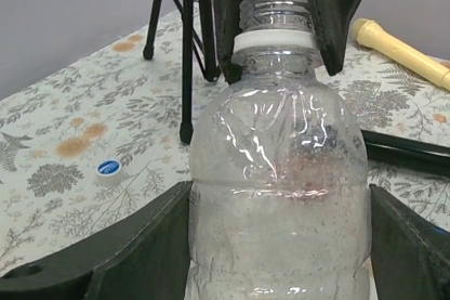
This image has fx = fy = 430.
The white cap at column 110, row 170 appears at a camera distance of 50cm.
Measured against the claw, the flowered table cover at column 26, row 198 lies left.
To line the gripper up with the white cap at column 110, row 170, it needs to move 21cm left.
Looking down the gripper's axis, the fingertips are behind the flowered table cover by 17cm.
